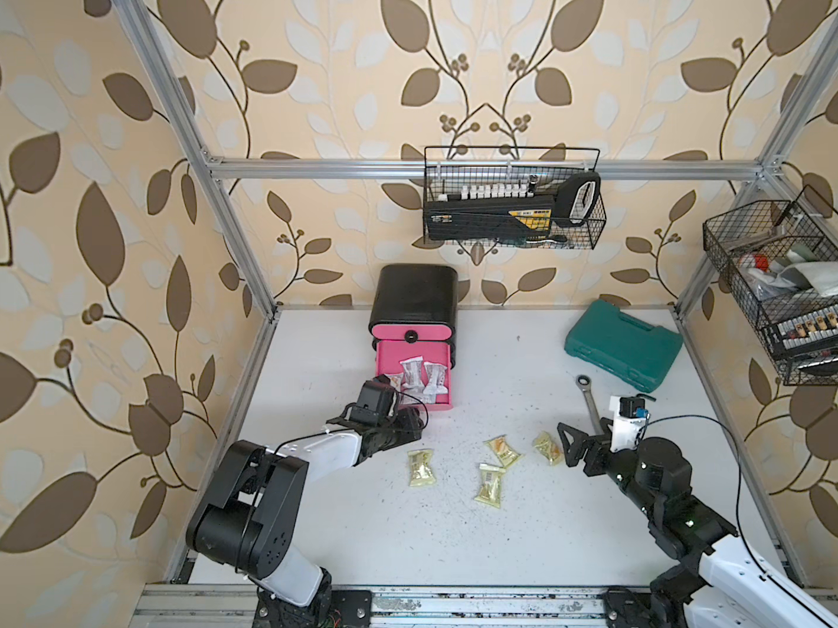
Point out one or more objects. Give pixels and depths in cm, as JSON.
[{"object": "black drawer cabinet", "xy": [421, 302], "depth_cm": 101.3}, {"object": "green plastic tool case", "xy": [641, 351], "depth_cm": 109.2}, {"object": "black yellow tool box", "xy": [510, 217], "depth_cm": 84.0}, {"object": "white paper in basket", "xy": [834, 277], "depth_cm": 63.8}, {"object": "silver ratchet wrench", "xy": [583, 381], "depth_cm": 106.4}]
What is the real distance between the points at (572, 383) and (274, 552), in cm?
78.9
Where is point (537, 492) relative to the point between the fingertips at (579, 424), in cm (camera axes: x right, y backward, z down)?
-5.9, -8.8, 15.5
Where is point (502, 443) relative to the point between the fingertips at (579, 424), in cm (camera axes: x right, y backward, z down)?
-12.6, -13.8, 6.6
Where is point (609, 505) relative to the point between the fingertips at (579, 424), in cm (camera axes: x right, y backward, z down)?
8.4, -7.5, 17.7
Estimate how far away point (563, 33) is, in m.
0.760
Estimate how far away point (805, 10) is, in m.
0.736
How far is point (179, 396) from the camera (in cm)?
89.1
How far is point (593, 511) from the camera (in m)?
0.870
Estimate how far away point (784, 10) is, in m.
0.734
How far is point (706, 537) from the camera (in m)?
0.570
